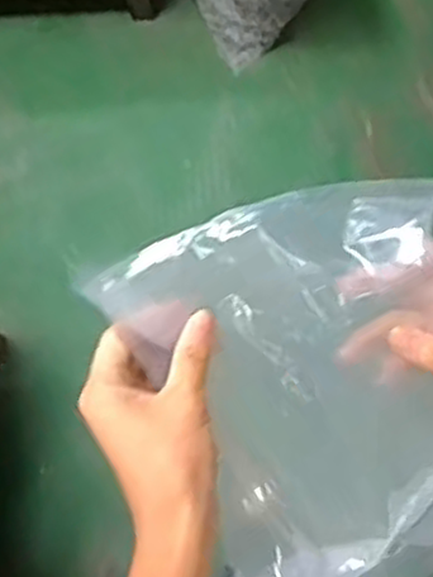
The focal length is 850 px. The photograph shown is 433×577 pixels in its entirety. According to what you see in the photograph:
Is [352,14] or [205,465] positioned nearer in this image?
[205,465]

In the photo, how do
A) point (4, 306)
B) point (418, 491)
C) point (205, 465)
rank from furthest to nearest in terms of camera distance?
1. point (4, 306)
2. point (418, 491)
3. point (205, 465)

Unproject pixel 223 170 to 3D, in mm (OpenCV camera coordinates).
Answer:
(14, -217, 1581)

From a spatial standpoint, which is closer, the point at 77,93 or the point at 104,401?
the point at 104,401

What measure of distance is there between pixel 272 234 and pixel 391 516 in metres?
0.169

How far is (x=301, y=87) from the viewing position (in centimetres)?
158.6

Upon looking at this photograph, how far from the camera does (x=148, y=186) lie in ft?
5.227

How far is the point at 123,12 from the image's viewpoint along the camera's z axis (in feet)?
5.423

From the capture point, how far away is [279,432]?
0.469 m

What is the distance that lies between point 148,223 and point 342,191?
3.816 feet

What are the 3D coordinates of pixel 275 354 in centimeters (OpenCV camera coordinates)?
(3.1, 3.5, 45.1)

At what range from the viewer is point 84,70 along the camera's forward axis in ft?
5.343

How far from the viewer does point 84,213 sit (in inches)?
62.12

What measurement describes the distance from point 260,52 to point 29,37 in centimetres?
43.2

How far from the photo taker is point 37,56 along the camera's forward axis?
1.642 m

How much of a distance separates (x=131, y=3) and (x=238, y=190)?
40.8cm

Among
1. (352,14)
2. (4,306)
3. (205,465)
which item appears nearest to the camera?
(205,465)

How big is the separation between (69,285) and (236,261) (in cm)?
115.7

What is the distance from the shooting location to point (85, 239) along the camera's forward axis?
1.570 meters

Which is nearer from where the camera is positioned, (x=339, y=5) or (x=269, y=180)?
(x=269, y=180)

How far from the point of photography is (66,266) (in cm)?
156.0

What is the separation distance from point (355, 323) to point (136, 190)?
3.891 ft

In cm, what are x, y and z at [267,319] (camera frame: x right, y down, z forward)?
(2.7, 1.6, 44.1)
